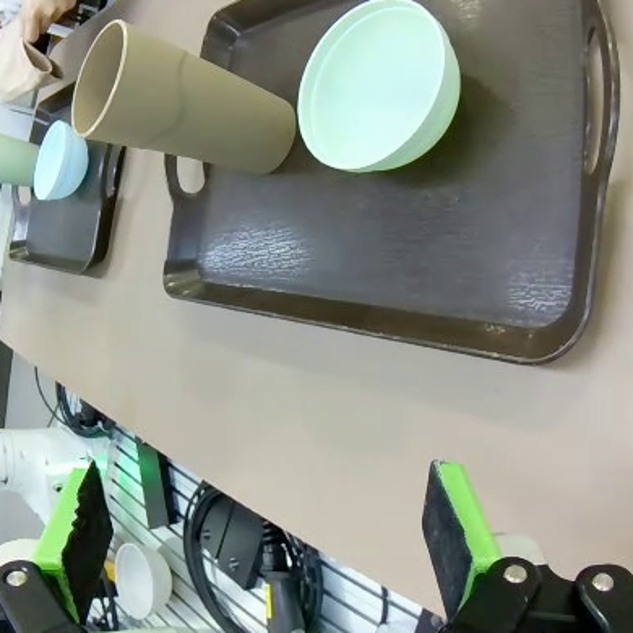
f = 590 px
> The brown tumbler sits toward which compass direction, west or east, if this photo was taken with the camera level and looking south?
East
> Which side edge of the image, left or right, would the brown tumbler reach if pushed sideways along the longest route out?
Right
